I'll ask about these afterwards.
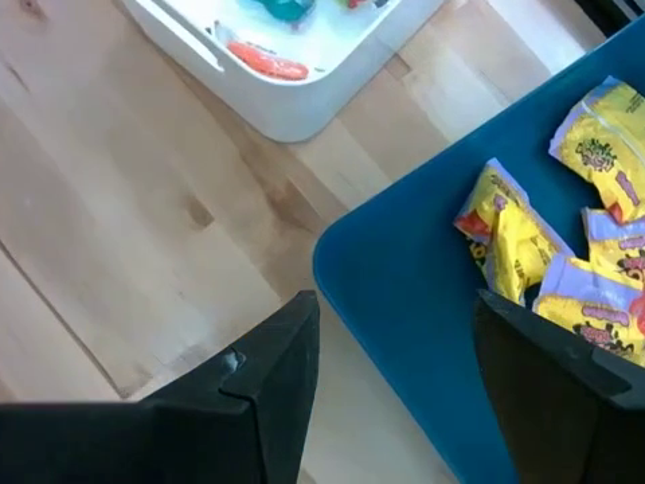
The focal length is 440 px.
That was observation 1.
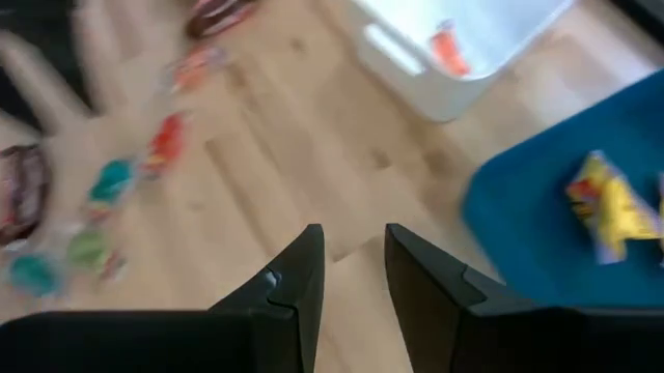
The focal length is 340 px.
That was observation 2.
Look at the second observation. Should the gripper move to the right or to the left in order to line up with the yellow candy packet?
Right.

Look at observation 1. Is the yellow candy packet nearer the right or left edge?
Right.

